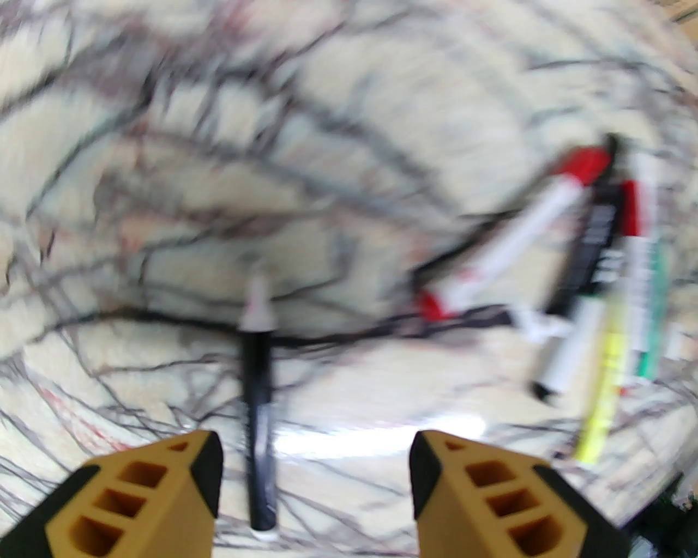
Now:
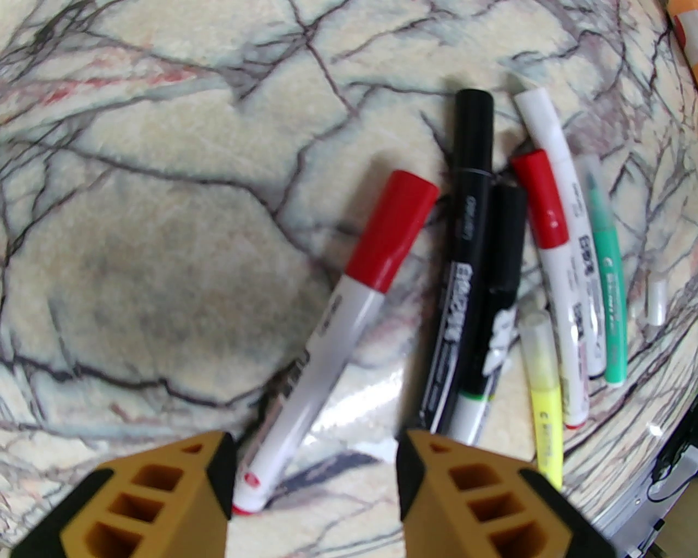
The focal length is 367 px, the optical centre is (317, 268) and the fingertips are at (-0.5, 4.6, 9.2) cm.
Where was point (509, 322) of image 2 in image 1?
[621, 257]
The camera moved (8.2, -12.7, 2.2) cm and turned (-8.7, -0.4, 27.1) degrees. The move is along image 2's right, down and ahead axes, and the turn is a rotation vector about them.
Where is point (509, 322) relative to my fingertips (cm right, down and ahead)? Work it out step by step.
Match in image 1: (621, 257)
Lens distortion: too large to triangulate
Depth ≈ 11.9 cm
Right of the camera ≈ 7.0 cm
Down from the camera ≈ 2.0 cm
From the fingertips = (right, down, depth) - fingertips = (7.0, 2.0, 11.9) - (-0.5, 4.6, 9.2) = (7.5, -2.6, 2.7) cm
Between the fingers? no
